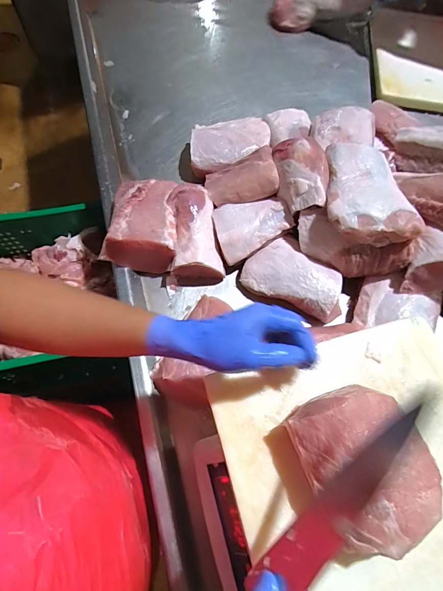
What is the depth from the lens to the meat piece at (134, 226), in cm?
61.8
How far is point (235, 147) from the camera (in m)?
0.682
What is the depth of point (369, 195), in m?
0.529
